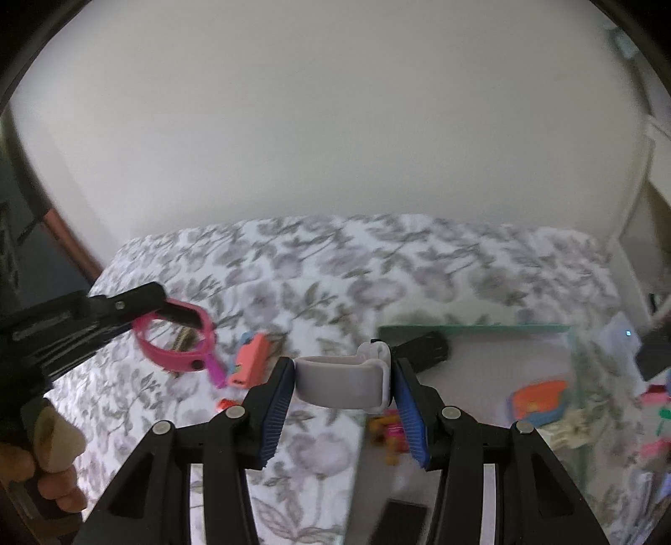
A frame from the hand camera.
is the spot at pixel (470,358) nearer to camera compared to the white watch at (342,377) No
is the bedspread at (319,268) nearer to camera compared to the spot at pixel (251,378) No
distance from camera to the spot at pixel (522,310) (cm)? It's about 25.4cm away.
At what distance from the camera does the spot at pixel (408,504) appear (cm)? I'd say 15.3cm.
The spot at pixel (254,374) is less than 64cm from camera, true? Yes
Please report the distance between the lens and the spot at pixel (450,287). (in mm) Its depth is about 295mm.
